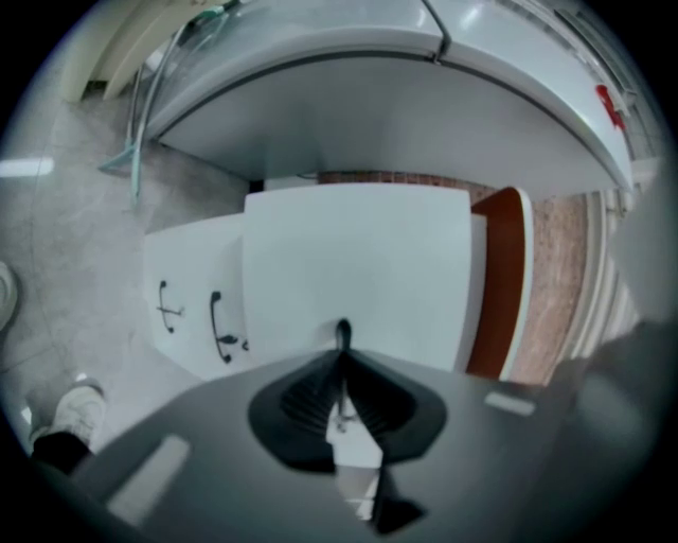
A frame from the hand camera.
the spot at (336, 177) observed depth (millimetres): 683
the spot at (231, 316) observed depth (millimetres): 197
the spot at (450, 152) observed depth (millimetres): 375
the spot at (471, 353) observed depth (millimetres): 170
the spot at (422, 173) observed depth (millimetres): 573
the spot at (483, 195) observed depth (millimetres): 593
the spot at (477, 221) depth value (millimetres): 162
